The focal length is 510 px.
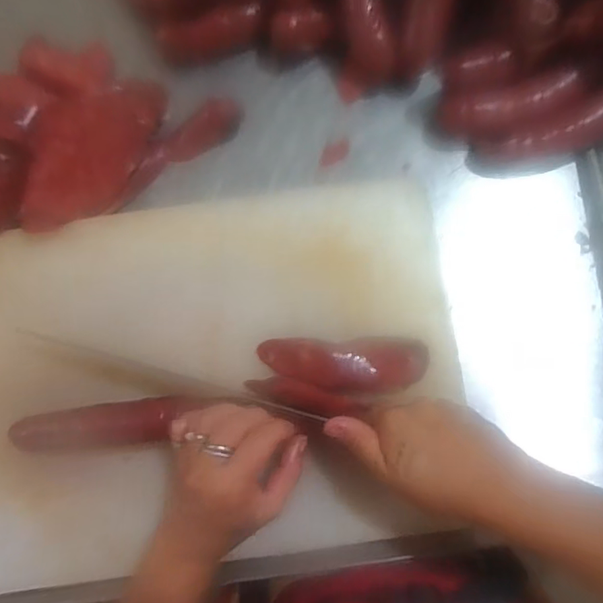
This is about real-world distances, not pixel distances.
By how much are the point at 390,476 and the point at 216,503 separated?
0.374ft

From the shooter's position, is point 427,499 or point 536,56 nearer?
point 427,499

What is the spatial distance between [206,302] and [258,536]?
0.194 meters

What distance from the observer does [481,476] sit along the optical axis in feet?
0.994

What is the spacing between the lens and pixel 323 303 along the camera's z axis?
1.382 feet

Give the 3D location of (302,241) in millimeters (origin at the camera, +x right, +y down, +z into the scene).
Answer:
(1, -50, 442)

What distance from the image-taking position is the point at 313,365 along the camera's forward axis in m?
0.403

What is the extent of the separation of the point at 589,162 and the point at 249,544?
1.418 ft

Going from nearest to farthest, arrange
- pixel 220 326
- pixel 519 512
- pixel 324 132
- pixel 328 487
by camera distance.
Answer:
1. pixel 519 512
2. pixel 328 487
3. pixel 220 326
4. pixel 324 132

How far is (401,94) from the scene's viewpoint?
49.0 centimetres

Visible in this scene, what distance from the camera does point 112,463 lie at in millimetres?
402

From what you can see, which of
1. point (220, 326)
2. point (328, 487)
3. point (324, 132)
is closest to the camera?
point (328, 487)

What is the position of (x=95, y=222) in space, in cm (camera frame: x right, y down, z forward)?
(-18.2, -6.9, 46.7)

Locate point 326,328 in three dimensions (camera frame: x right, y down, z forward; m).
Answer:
(0.021, 0.023, 0.415)

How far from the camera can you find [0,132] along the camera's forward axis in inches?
18.01

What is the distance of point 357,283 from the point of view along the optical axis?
1.389 ft

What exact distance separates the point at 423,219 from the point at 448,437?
189mm

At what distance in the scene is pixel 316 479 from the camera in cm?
39.3

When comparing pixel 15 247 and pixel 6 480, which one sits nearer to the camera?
pixel 6 480

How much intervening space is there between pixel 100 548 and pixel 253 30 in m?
0.473

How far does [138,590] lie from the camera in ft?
1.088

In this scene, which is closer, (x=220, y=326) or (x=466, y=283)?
(x=220, y=326)

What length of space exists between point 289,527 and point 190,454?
0.343ft
